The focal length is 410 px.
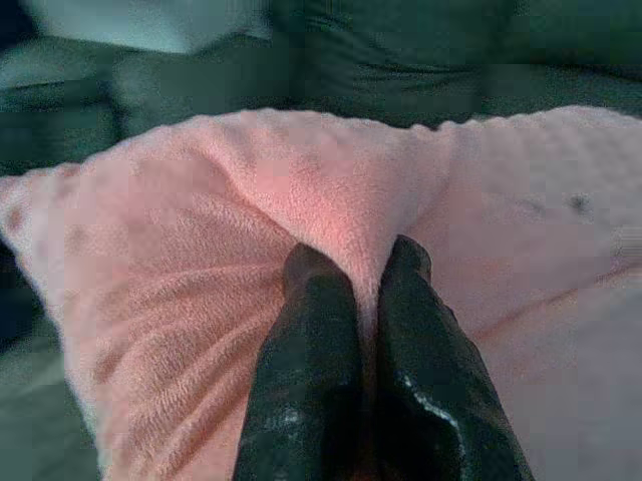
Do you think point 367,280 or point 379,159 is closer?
point 367,280

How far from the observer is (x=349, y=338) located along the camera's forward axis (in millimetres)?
63

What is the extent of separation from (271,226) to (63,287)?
64 millimetres

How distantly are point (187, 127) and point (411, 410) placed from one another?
12.0 cm

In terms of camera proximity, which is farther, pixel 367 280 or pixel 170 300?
pixel 170 300

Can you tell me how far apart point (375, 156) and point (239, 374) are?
6.2cm

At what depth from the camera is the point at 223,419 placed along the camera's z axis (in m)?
0.082

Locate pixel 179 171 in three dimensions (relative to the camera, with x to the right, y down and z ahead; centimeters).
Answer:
(-4.5, -2.2, 12.5)

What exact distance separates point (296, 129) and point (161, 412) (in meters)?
0.086

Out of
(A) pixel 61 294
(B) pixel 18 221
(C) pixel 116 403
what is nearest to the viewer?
(C) pixel 116 403

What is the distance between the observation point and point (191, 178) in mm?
122

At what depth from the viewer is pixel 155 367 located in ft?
0.291

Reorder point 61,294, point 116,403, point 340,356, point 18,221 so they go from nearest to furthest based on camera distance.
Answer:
1. point 340,356
2. point 116,403
3. point 61,294
4. point 18,221

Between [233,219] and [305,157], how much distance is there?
0.026m

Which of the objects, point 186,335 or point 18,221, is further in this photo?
point 18,221

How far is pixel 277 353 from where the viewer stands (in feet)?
0.207

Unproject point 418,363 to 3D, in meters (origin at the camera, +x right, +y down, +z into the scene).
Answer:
(0.013, 0.017, 0.059)

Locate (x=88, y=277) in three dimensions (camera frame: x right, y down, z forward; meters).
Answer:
(-0.066, 0.009, 0.113)

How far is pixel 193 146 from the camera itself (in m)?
0.130

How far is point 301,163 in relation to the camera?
0.103 metres

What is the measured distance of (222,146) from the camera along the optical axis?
12.5 cm

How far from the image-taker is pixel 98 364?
0.315 ft

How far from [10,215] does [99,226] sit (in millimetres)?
49
